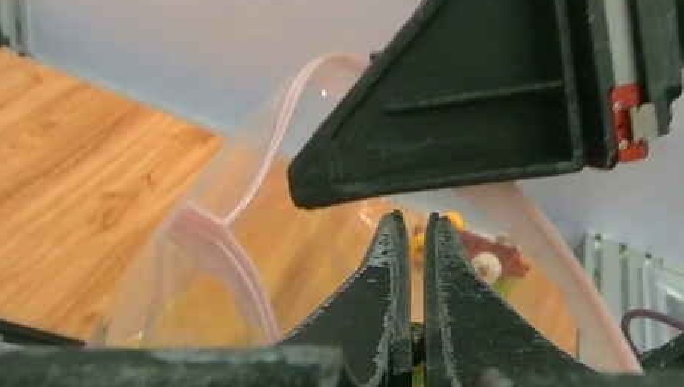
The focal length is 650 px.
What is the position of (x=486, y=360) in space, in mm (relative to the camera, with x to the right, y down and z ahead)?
(16, 19, 72)

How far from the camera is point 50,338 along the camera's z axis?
446 mm

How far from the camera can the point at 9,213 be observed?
1.896 ft

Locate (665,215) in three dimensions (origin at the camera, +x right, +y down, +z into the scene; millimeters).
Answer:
(354, 25, 673)

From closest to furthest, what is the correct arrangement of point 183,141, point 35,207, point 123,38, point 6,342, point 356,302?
point 356,302, point 6,342, point 35,207, point 183,141, point 123,38

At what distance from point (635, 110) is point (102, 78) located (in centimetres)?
77.3

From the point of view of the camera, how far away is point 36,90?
72.1 centimetres

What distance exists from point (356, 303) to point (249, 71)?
2.227ft

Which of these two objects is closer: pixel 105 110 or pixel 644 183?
pixel 644 183

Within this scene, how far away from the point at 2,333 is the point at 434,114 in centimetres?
37.9

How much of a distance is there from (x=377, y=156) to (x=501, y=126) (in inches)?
1.36

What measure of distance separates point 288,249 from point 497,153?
0.447 m

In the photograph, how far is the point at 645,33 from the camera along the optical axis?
0.149 m

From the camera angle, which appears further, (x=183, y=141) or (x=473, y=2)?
(x=183, y=141)

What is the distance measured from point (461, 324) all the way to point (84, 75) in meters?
0.826

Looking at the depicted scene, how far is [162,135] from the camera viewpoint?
2.306 feet

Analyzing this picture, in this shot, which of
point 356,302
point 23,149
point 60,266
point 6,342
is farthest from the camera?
point 23,149

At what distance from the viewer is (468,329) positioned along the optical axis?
84 mm

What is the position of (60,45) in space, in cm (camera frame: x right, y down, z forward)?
(-33.6, -18.0, 82.0)

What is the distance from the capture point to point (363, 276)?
10.6 centimetres

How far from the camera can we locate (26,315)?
1.653 feet

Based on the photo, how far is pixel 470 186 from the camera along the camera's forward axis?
7.01 inches

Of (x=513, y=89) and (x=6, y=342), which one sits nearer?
(x=513, y=89)
